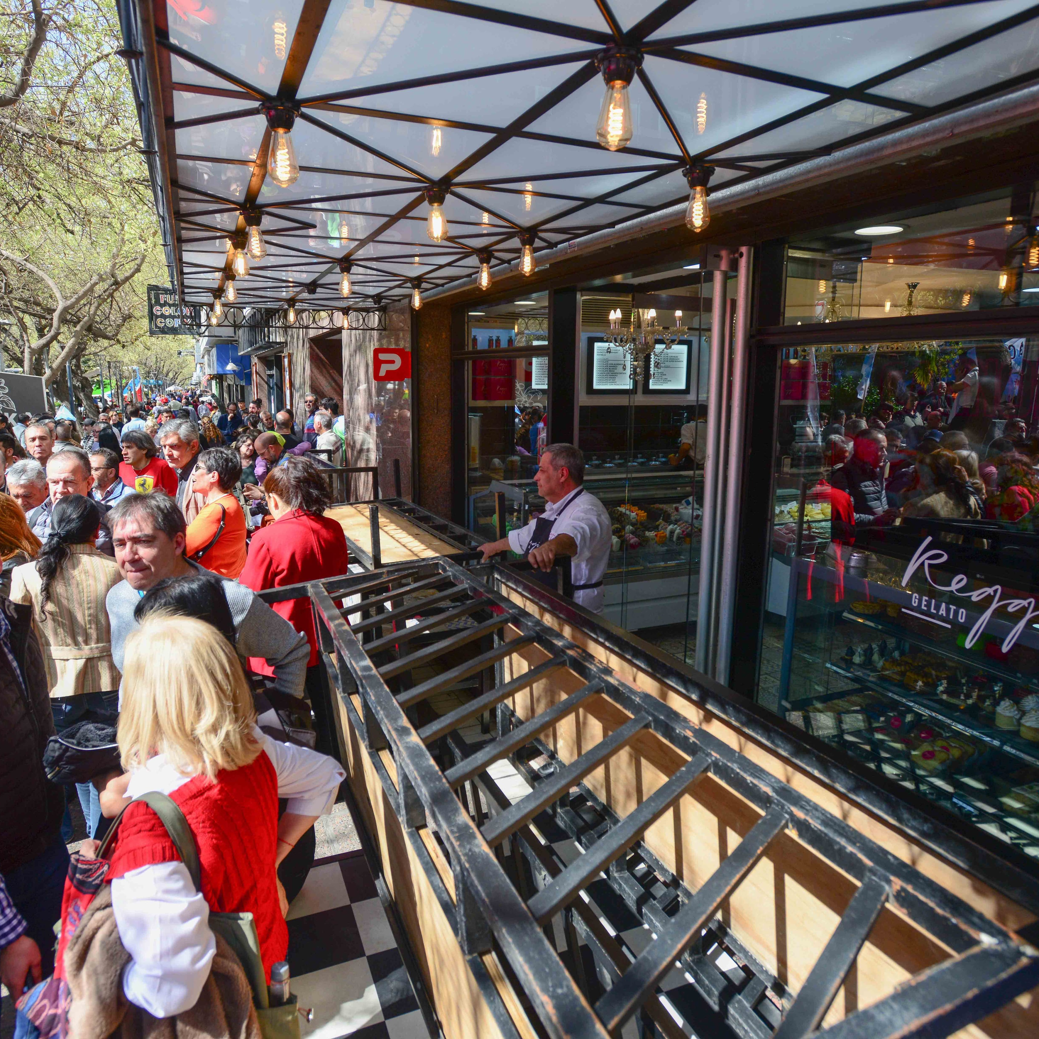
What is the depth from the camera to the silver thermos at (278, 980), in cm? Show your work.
Opposite edges: (278, 961), (280, 1005)
Actual size parallel to the image plane ≈ 11.4 cm
Apparent size = √((280 − 278)² + (1005 − 961)²) = 44 px
Focal length ≈ 710 px
Depth = focal length × actual size / apparent size = 710 × 11.4 / 44 = 184.0 cm
